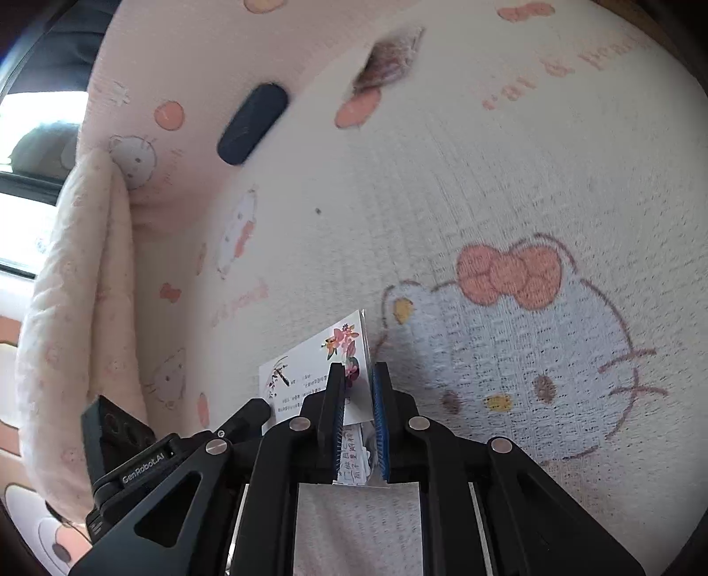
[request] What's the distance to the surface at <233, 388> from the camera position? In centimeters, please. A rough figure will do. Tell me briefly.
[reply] Around 26 cm.
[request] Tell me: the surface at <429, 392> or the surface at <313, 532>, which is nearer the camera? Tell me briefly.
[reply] The surface at <429, 392> is in front.
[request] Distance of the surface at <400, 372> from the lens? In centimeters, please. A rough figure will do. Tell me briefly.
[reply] The depth is 13 cm.
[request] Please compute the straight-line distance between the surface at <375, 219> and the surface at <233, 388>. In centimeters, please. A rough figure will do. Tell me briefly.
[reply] It comes to 23 cm.
